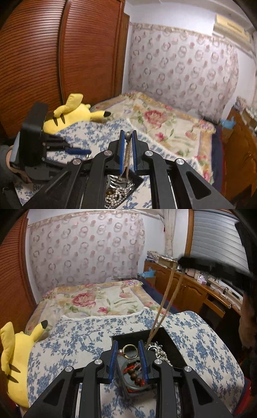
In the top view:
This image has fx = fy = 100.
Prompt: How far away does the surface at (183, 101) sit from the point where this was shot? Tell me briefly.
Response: Estimated at 5.8 ft.

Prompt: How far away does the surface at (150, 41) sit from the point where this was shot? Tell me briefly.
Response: Estimated at 5.6 ft.

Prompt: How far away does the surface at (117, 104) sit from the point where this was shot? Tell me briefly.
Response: Estimated at 3.7 ft.

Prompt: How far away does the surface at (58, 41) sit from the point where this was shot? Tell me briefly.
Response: Estimated at 1.8 ft.

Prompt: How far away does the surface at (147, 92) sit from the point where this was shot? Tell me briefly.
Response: Estimated at 7.1 ft.

